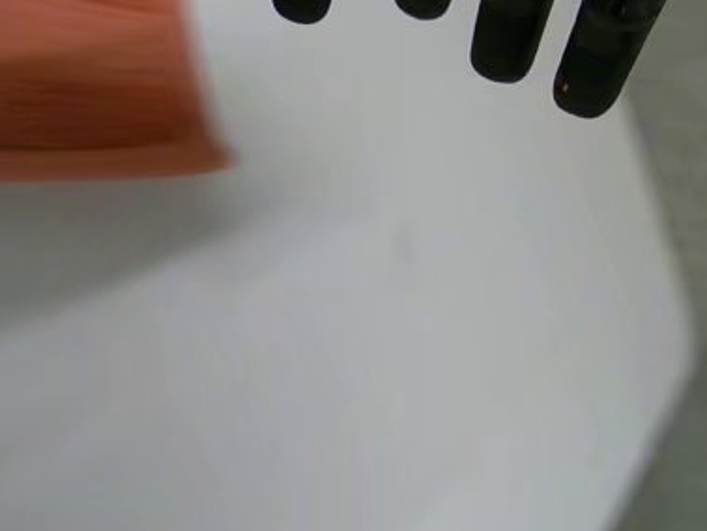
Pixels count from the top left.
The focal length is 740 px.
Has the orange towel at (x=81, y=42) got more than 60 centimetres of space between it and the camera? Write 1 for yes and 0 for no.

0

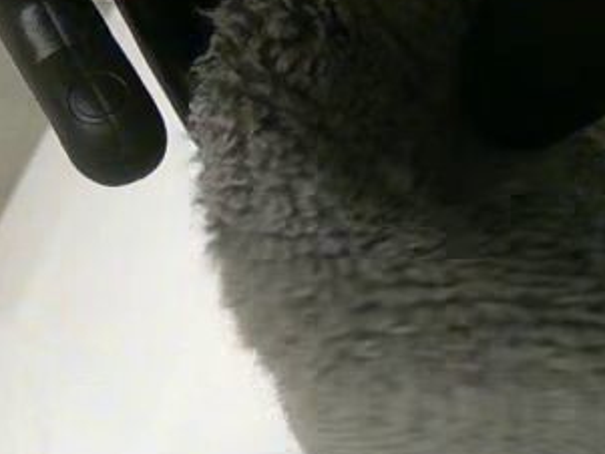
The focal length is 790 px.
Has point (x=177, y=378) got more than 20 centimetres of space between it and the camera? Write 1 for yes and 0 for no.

1

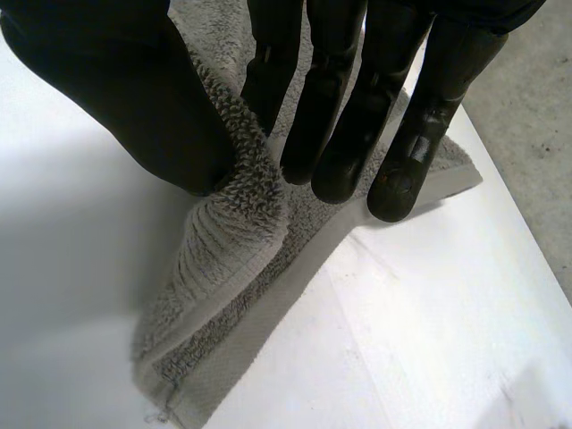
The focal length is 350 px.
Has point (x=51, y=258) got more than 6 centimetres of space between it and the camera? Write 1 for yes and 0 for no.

1

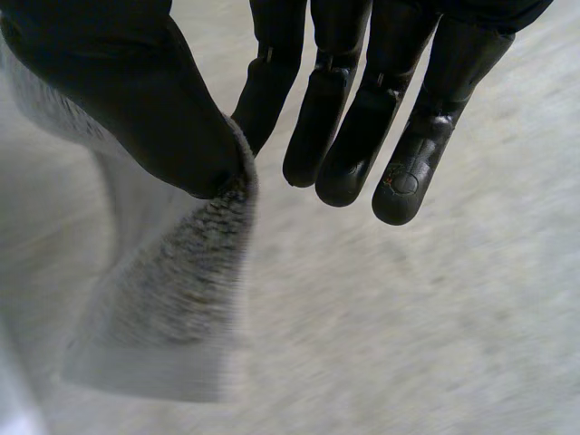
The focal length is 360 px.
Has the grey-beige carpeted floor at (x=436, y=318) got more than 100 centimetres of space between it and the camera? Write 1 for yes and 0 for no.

0

